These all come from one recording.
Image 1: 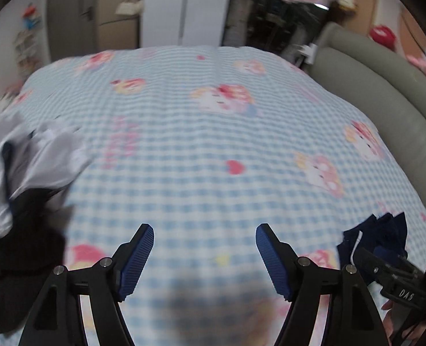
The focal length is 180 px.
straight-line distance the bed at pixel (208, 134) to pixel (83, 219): 296 mm.
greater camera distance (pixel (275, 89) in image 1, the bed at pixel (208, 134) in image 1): Pixel (275, 89) in image 1.
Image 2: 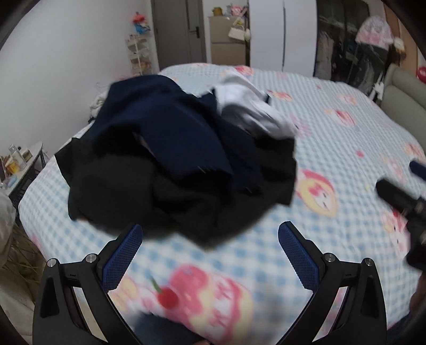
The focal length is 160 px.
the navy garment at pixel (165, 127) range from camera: 200 mm.
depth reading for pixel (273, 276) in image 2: 170 mm.
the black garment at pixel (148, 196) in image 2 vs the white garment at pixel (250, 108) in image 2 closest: The black garment.
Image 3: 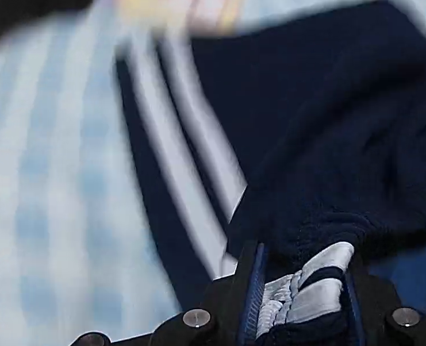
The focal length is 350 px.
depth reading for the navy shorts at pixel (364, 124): 164 mm.
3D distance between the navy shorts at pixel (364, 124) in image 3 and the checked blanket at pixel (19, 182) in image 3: 191 mm.
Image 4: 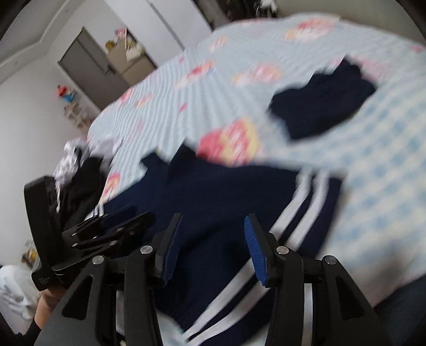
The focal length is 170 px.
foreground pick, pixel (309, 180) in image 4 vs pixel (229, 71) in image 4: Pixel (309, 180) in image 4.
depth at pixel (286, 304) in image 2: 142 mm.
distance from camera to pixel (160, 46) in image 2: 2077 mm.
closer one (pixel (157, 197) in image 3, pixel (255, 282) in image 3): Pixel (255, 282) in image 3.
